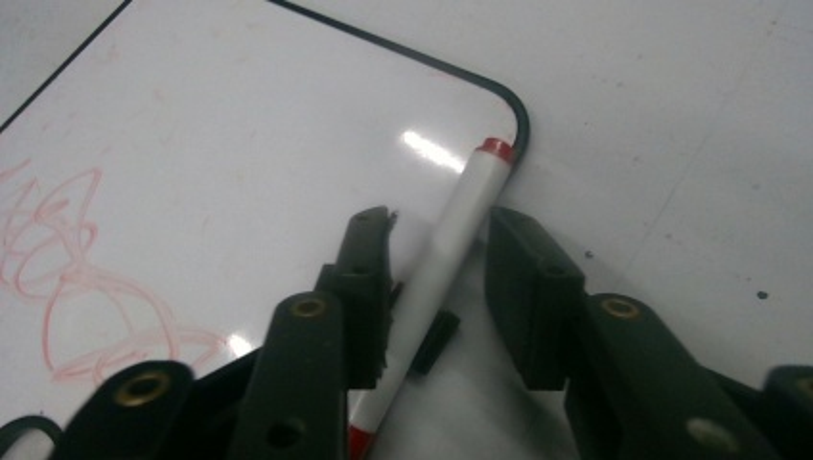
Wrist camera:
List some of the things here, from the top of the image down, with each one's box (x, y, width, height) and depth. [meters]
- whiteboard: [0, 0, 518, 424]; 0.147 m
- white marker: [349, 138, 165, 322]; 0.113 m

